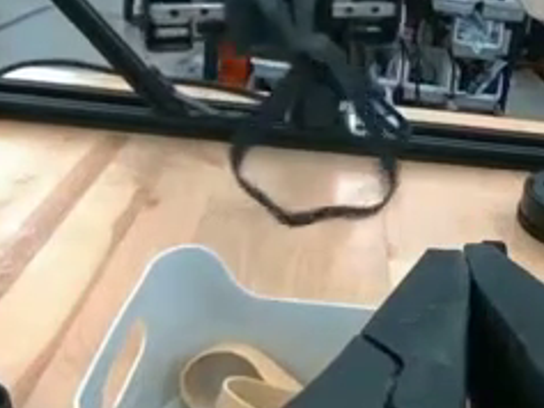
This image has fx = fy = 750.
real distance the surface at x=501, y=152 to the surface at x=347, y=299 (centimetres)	31.2
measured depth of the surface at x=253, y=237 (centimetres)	55.2
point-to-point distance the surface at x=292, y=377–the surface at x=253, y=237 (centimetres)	18.6
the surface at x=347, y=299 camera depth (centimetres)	48.0
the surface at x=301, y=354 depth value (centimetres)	37.5
